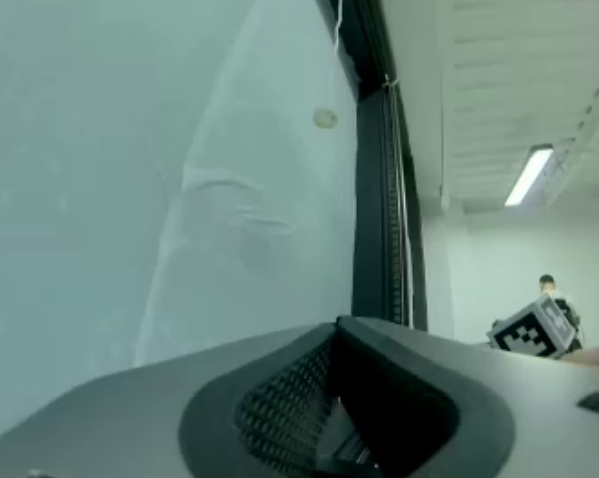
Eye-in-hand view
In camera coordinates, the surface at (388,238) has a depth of 51.1 cm.
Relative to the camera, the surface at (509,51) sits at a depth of 143.7 cm.
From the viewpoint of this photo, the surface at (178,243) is 15.8 cm away.
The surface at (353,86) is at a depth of 63.1 cm.
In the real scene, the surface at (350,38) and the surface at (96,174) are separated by 68.2 cm, point to point.
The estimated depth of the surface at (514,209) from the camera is 320.0 cm.
